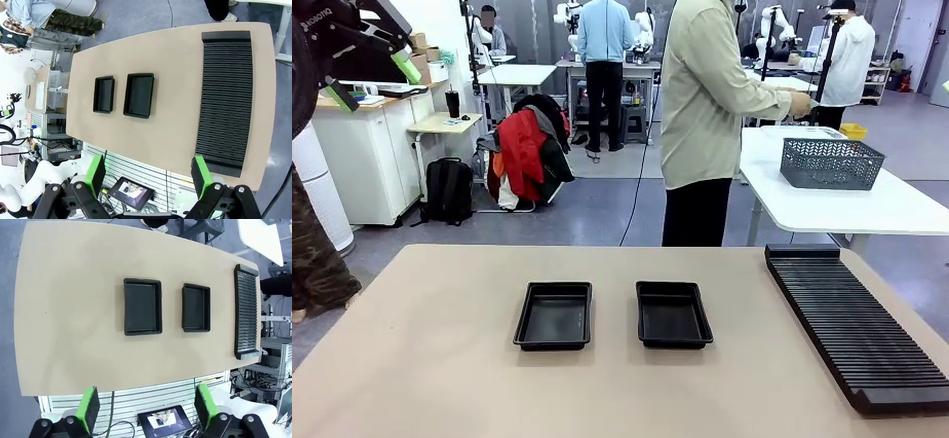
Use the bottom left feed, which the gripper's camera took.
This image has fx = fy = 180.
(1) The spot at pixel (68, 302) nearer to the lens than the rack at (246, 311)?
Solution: Yes
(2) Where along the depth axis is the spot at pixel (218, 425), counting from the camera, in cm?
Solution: 8.9 cm from the camera.
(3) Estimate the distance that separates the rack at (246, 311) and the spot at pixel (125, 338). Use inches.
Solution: Around 25.5 in.
